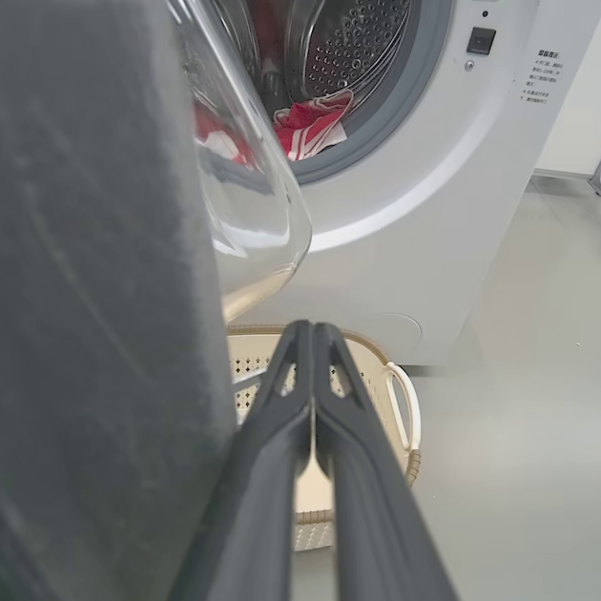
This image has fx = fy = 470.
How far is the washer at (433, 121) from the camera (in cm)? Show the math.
True size ≈ 18.1 cm
Opposite edges: (368, 94), (534, 164)
Size in pixels = √((534 − 368)² + (164 − 94)²) = 180 px
Distance from the camera = focal length × true size ÷ size in pixels = 470 × 18.1 ÷ 180 = 47.3 cm
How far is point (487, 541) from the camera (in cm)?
54.1
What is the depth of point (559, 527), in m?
0.56
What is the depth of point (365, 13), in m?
0.66
